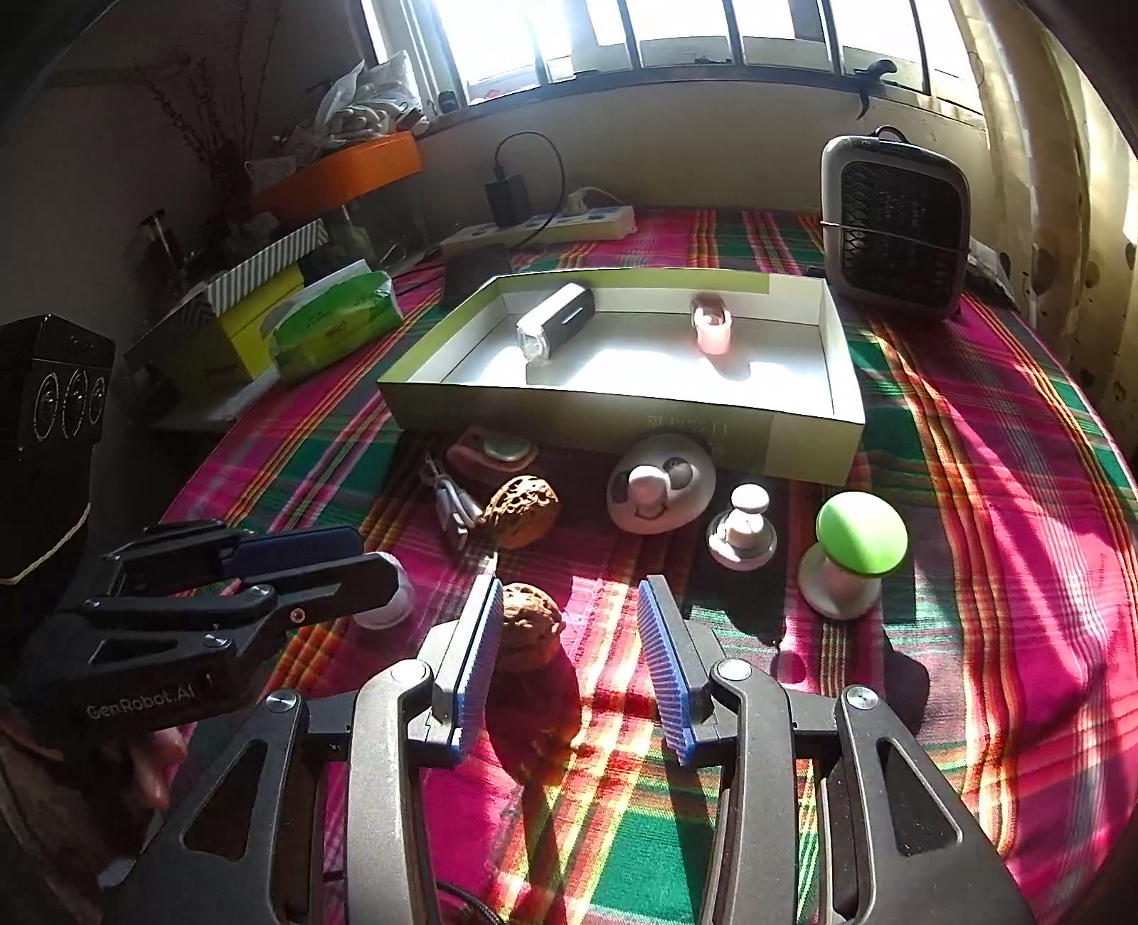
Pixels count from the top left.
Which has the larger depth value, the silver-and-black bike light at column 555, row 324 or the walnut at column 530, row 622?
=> the silver-and-black bike light
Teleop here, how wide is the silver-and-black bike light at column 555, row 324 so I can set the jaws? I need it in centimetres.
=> 3.1 centimetres
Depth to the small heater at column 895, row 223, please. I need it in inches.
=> 7.9 inches
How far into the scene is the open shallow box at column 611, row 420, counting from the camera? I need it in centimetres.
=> 18.4 centimetres
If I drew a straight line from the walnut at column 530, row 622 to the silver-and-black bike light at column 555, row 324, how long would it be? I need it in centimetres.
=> 19.8 centimetres
